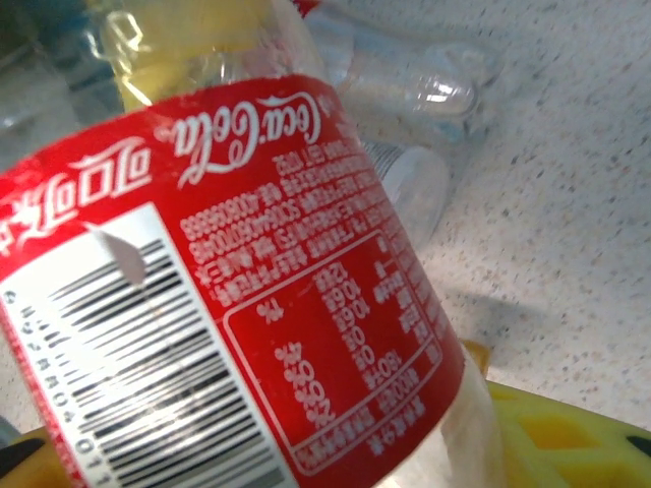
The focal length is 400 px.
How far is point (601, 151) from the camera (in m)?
0.21
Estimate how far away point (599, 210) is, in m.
0.20
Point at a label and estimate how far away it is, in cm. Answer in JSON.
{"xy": [225, 319], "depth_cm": 5.2}
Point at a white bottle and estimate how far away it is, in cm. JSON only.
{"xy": [414, 175], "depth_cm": 18.9}
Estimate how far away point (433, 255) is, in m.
0.24
